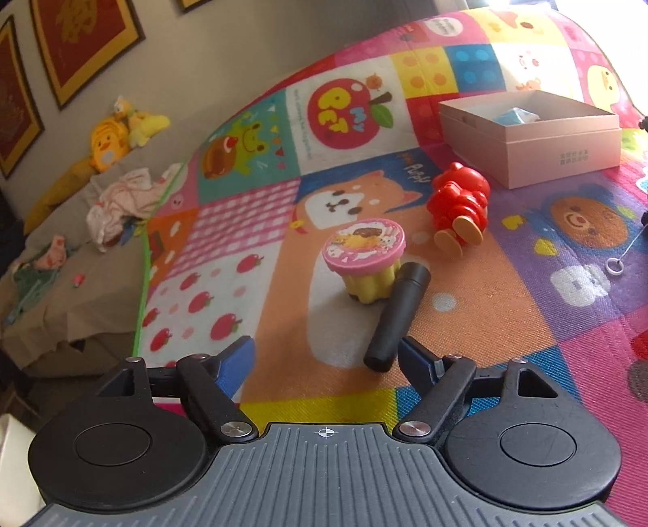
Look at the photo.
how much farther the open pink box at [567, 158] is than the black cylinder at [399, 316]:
0.065 m
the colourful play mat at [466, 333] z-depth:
0.165 m
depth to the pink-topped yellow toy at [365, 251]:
0.189 m
